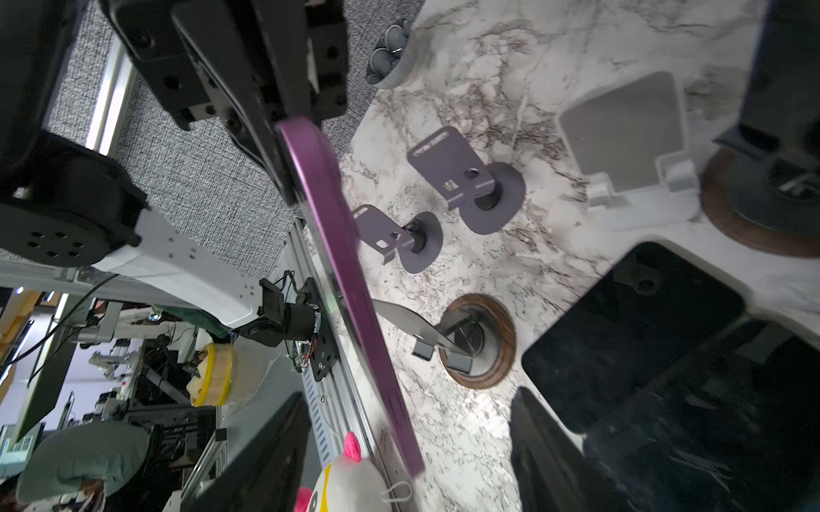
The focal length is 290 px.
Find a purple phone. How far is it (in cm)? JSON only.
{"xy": [311, 153], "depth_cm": 7.2}
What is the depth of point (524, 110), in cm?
34.5
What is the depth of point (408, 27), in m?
0.490
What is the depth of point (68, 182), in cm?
25.4
